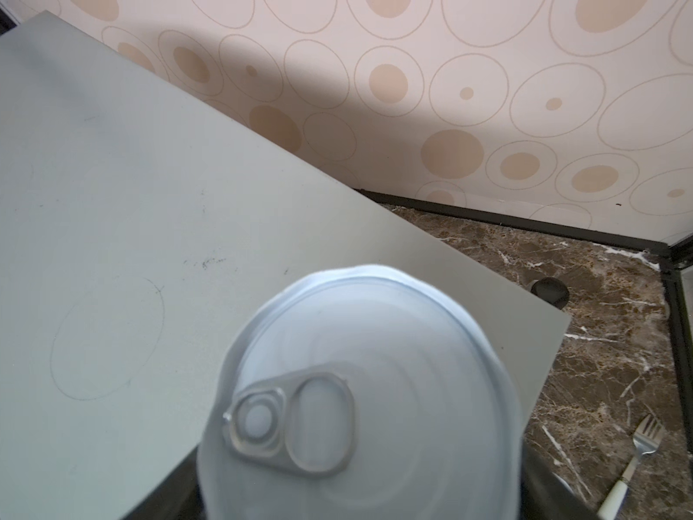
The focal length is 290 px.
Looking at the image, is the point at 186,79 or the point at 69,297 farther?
the point at 186,79

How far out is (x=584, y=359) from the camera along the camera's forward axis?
42.5 centimetres

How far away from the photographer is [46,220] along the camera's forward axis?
19.6 cm

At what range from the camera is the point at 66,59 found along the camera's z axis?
0.890ft

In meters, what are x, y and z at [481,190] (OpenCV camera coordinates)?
(0.257, -0.123, 0.535)

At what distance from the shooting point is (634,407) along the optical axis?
15.42 inches

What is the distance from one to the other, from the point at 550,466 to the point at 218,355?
0.466 meters

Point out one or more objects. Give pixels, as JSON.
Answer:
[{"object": "pull-tab can", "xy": [359, 395]}]

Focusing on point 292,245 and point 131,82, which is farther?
point 131,82

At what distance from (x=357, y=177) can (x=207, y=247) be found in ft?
1.581

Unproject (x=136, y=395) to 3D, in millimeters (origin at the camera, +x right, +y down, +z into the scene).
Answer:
(-98, 59, 142)

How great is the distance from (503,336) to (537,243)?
1.542 feet

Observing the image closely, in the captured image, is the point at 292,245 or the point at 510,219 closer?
the point at 292,245

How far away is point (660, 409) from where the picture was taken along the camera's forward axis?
1.266ft

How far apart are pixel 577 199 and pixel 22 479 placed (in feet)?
2.193

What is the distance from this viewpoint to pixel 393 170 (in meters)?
0.565

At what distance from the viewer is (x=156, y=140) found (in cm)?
21.3

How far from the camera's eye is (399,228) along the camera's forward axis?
158 millimetres
